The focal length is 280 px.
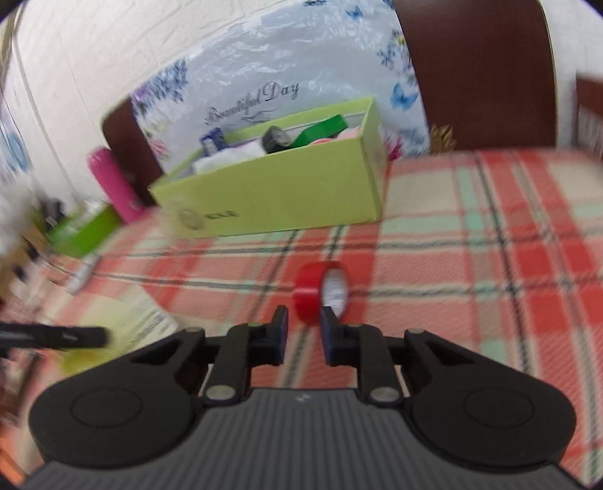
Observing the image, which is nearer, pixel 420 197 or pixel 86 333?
pixel 86 333

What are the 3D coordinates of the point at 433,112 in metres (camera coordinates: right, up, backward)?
(0.172, 0.175, -0.311)

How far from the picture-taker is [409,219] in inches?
10.09

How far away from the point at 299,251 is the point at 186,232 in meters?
0.182

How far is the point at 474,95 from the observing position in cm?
27.3

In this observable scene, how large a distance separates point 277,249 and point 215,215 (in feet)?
0.312

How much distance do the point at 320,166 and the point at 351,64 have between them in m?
0.182

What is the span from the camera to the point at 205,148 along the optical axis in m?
0.383

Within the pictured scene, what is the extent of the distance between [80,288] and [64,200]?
0.720 metres

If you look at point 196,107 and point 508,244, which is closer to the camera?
point 508,244

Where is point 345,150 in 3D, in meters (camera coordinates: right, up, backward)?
(0.036, 0.078, -0.222)

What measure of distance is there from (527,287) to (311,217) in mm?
212

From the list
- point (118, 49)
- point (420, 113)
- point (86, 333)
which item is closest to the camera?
point (86, 333)

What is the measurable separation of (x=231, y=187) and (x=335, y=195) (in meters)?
0.110

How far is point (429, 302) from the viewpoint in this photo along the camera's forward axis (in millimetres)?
185

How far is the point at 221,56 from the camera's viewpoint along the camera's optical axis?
13.21 inches

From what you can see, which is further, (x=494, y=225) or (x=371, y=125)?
(x=371, y=125)

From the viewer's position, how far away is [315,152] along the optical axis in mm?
231

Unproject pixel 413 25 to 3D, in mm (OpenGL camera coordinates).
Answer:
(135, 268, -243)

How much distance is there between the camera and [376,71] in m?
0.299

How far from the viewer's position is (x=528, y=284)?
0.515 feet

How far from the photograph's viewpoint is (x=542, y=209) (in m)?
0.194

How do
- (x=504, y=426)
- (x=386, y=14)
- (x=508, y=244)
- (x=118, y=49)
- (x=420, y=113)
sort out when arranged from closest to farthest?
1. (x=504, y=426)
2. (x=508, y=244)
3. (x=386, y=14)
4. (x=420, y=113)
5. (x=118, y=49)
